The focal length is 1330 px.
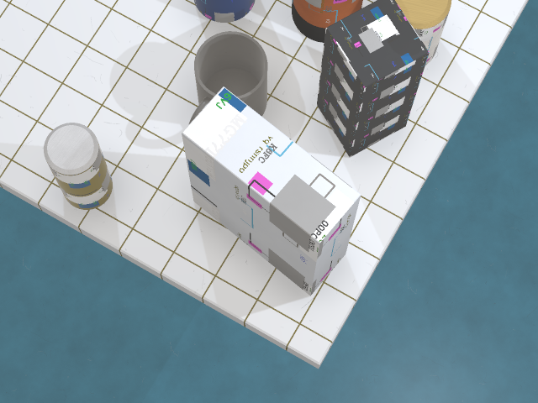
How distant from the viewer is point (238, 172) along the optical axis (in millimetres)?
1173

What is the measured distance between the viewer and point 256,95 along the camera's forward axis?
1343 mm

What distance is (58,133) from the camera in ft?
4.192

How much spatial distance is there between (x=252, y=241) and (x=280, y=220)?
0.544 ft

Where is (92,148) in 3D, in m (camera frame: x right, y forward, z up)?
(-0.169, 1.274, 0.051)

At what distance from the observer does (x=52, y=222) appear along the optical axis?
2.146m

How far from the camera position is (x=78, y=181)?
1294mm

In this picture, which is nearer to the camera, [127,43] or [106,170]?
[106,170]

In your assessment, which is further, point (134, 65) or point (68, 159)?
point (134, 65)

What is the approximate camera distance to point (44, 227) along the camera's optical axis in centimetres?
214.4

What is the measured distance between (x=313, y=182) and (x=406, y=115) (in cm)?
24.7

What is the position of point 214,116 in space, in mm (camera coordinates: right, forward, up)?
(-49, 1187, 76)

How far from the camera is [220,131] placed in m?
1.183

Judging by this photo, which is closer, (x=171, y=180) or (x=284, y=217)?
(x=284, y=217)

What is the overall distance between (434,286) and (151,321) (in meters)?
0.454

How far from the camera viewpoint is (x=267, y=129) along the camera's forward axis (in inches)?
46.60

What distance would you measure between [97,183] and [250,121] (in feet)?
0.708
